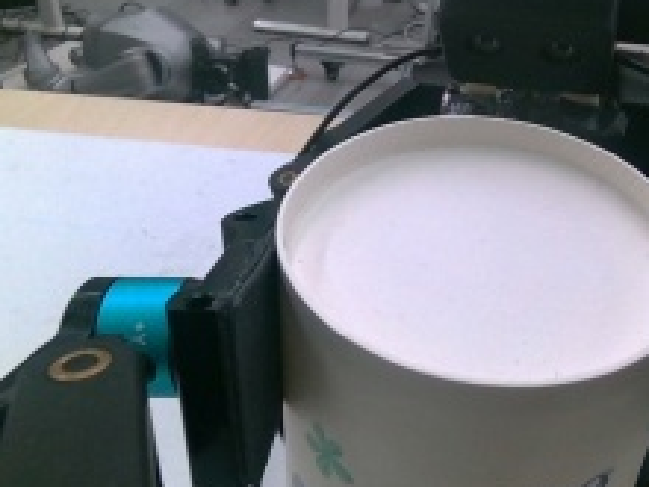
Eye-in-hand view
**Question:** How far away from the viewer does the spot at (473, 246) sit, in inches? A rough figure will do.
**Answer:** 4 in

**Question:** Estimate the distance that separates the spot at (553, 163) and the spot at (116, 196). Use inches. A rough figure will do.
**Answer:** 15 in

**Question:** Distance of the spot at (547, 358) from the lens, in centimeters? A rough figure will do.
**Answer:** 7 cm

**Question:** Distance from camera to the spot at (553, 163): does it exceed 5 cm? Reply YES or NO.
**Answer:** YES

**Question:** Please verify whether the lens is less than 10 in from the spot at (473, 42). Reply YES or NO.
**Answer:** YES

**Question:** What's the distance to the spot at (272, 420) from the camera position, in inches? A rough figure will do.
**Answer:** 4 in

